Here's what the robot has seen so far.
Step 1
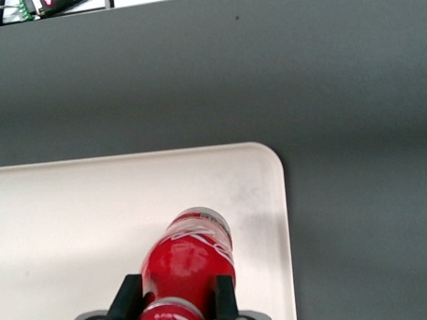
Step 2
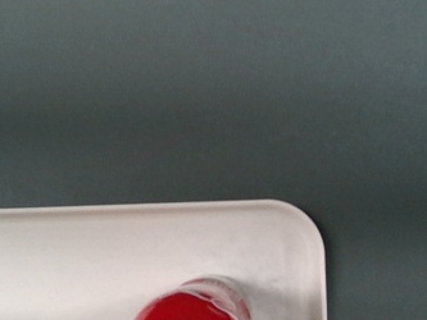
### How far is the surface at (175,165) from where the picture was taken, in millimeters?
329 mm

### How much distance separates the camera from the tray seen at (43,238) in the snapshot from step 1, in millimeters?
411 mm

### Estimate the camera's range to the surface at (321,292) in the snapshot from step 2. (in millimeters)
309 mm

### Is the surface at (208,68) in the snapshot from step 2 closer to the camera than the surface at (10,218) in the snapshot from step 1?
Yep

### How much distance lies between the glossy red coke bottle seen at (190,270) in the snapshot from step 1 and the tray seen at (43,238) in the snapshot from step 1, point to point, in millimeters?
326 mm

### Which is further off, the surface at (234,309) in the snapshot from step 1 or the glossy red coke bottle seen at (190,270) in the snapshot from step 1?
The glossy red coke bottle seen at (190,270) in the snapshot from step 1

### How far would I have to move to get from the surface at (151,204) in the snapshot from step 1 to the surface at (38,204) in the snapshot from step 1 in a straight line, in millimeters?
136 mm

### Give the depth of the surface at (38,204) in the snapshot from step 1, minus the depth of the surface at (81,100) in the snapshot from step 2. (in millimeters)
75 mm

